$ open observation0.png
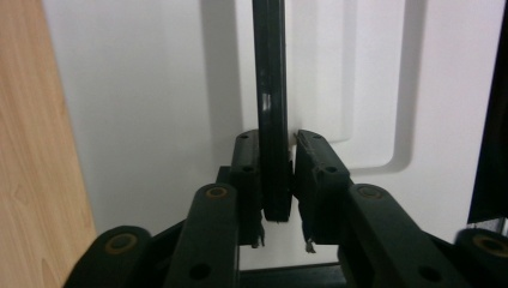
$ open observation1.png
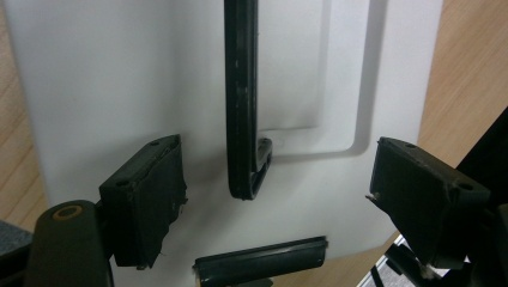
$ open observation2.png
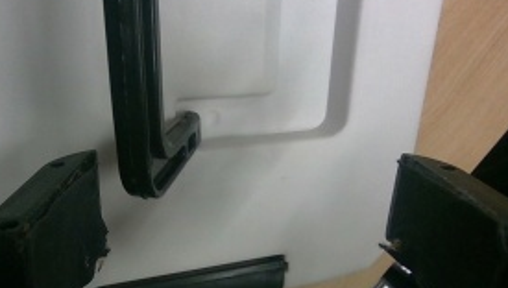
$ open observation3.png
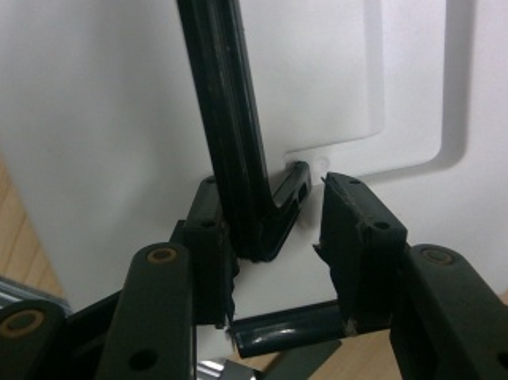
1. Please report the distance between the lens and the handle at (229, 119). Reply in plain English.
Relative to the camera, the handle at (229, 119) sits at a depth of 0.059 meters.
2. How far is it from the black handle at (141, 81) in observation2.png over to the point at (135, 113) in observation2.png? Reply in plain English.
The straight-line distance between the black handle at (141, 81) in observation2.png and the point at (135, 113) in observation2.png is 0.007 meters.
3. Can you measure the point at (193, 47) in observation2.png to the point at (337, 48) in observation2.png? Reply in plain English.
The actual distance between the point at (193, 47) in observation2.png and the point at (337, 48) in observation2.png is close to 0.049 meters.
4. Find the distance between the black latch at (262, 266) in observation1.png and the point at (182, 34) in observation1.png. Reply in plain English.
The distance from the black latch at (262, 266) in observation1.png to the point at (182, 34) in observation1.png is 0.110 meters.
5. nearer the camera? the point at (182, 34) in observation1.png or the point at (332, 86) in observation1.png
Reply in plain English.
Of the point at (182, 34) in observation1.png and the point at (332, 86) in observation1.png, the lower depth value goes to the point at (182, 34) in observation1.png.
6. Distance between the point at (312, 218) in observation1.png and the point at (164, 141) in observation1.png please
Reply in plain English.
The direct distance between the point at (312, 218) in observation1.png and the point at (164, 141) in observation1.png works out to 0.085 meters.
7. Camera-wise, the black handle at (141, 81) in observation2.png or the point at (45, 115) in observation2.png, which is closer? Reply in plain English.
The black handle at (141, 81) in observation2.png and the point at (45, 115) in observation2.png differ in depth, and the closer of them is the black handle at (141, 81) in observation2.png.
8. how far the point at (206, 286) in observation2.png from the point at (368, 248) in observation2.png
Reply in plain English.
Measured point to point, the point at (206, 286) in observation2.png and the point at (368, 248) in observation2.png are 0.069 meters apart.
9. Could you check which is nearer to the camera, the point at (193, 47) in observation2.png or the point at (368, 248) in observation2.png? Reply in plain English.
Depth-wise, of the point at (193, 47) in observation2.png and the point at (368, 248) in observation2.png, the nearer is the point at (193, 47) in observation2.png.
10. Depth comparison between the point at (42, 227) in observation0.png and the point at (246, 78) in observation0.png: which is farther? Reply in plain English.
For the point at (42, 227) in observation0.png versus the point at (246, 78) in observation0.png, the deeper object is the point at (42, 227) in observation0.png.
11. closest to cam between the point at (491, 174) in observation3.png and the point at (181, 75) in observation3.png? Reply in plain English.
Between the point at (491, 174) in observation3.png and the point at (181, 75) in observation3.png, the one more in the foreground is the point at (181, 75) in observation3.png.
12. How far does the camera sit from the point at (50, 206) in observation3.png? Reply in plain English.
Measured from the camera, the point at (50, 206) in observation3.png is 0.108 meters away.
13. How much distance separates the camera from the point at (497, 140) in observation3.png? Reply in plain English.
From where the picture was taken, the point at (497, 140) in observation3.png is about 0.115 meters away.
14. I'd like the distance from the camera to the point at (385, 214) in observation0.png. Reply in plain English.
Along the camera's viewing axis, the point at (385, 214) in observation0.png is 0.064 meters out.
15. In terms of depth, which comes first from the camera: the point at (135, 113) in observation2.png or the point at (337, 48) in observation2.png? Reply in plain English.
Measured from the camera, the closer of the point at (135, 113) in observation2.png and the point at (337, 48) in observation2.png is the point at (135, 113) in observation2.png.
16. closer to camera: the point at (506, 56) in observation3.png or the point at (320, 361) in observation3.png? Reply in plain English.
Checking the point at (506, 56) in observation3.png against the point at (320, 361) in observation3.png, the one with less depth is the point at (506, 56) in observation3.png.
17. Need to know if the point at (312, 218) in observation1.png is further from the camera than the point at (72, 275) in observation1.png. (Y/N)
Y.
